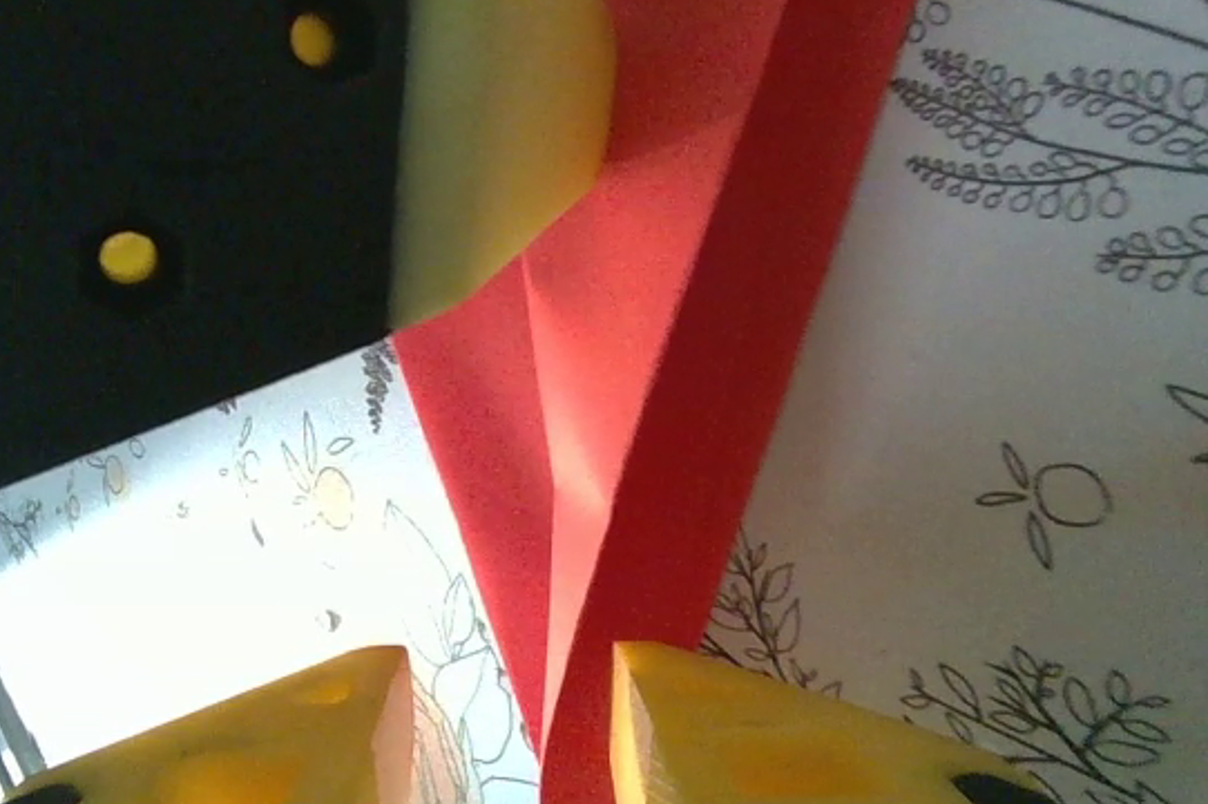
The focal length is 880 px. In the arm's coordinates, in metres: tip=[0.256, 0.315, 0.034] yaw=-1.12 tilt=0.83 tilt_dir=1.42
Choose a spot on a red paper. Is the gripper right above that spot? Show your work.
Red paper: at (599, 398)
Where the gripper would land: (598, 646)
Error right in the picture ≈ 0.001 m
Error up in the picture ≈ 0.030 m
Picture right, in the arm's axes = (cos(yaw), sin(yaw)) = (cos(-1.12), sin(-1.12)) = (0.436, -0.900)
Picture up, in the arm's axes = (-sin(yaw), cos(yaw)) = (0.900, 0.436)
Move = error right × picture right + error up × picture up = 0.001 × (0.436, -0.900) + 0.030 × (0.900, 0.436) = (0.027, 0.012) m
Goal = tip + move = (0.256, 0.315) + (0.027, 0.012) = (0.283, 0.327) m
Length of the move = √(0.027² + 0.012²) = 0.030 m
Lined up (within 0.02 m)? 0.030 ≥ 0.02, so no
